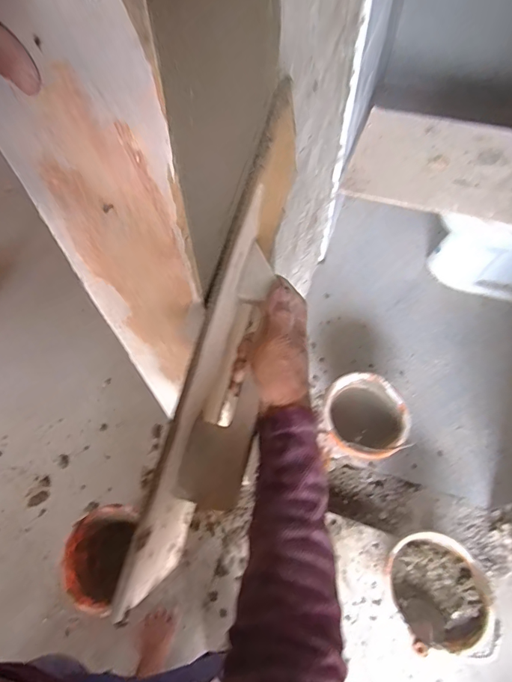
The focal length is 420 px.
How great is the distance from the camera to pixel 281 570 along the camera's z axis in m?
0.310

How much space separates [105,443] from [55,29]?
1275mm

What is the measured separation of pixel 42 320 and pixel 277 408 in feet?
4.762

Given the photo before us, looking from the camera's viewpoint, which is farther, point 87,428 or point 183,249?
point 87,428

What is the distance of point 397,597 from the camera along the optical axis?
101.5 centimetres

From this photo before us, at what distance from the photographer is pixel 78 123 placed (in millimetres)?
250

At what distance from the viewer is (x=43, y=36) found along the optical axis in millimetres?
210

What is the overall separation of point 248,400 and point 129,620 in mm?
1022

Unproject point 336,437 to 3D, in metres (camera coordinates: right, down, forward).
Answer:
(0.249, 0.300, 1.293)

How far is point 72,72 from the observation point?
0.728 feet

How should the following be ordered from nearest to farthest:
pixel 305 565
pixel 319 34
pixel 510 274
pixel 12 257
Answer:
pixel 305 565 → pixel 319 34 → pixel 510 274 → pixel 12 257

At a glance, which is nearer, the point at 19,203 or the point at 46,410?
the point at 46,410

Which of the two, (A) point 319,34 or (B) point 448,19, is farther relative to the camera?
(B) point 448,19

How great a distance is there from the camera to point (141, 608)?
111.5cm

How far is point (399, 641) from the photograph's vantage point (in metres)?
1.064

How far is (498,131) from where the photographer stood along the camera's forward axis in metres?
1.392

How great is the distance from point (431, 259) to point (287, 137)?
135.6 centimetres

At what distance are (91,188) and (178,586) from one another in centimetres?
115.5

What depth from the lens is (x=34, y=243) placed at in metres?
1.773

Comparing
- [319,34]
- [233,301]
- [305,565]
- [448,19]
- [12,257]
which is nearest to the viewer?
[305,565]

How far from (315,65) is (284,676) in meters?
0.764

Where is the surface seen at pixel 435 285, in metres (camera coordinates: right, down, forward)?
(0.697, -0.217, 1.622)

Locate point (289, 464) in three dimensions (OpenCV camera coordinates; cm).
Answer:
(2.8, 10.2, 34.6)
